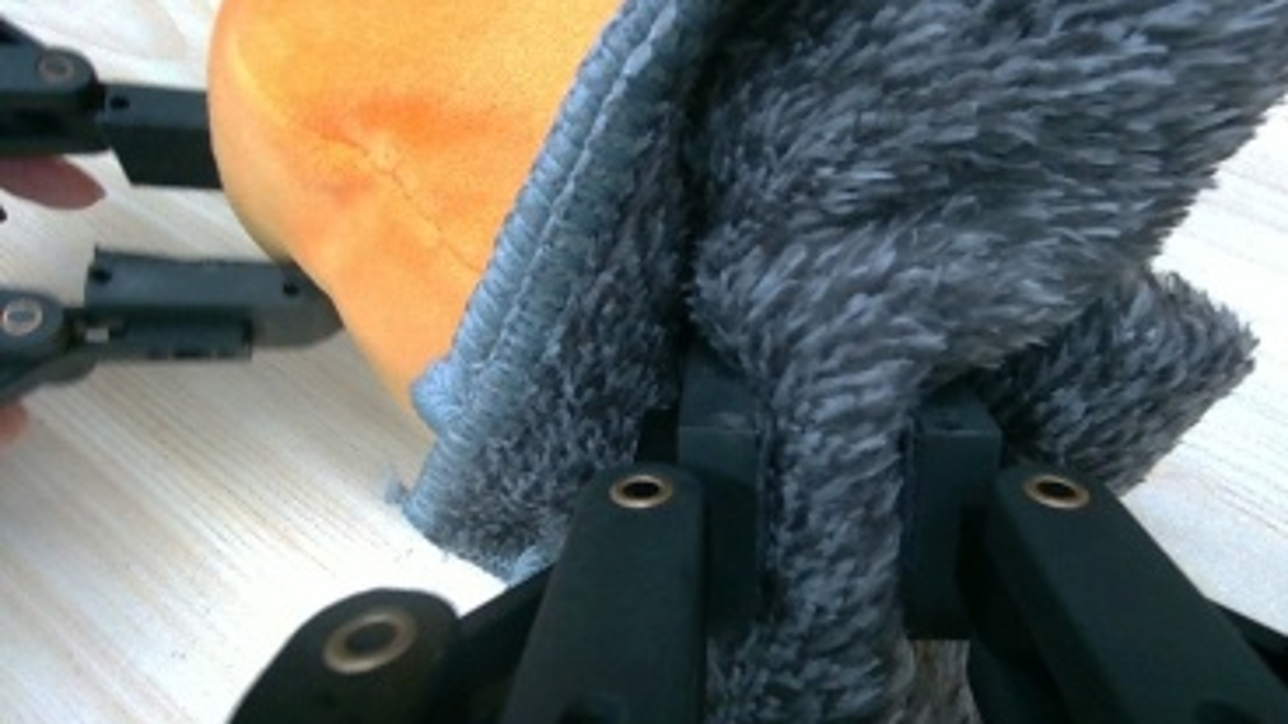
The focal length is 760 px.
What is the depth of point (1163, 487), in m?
0.16
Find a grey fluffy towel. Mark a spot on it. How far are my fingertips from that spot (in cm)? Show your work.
Where the fingertips would meet: at (800, 365), depth ≈ 11.2 cm
Grey fluffy towel: at (915, 103), depth ≈ 6.8 cm
Forward = object depth − fingertip depth = 6.8 − 11.2 = -4.4 cm
Right of the fingertips ≈ 0.7 cm
Down from the fingertips ≈ -2.6 cm
Straight-line distance = √(forward² + right² + down²) = √((-4.4)² + 0.7² + (-2.6)²) = 5.2 cm
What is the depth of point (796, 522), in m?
0.08
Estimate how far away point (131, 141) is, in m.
0.15
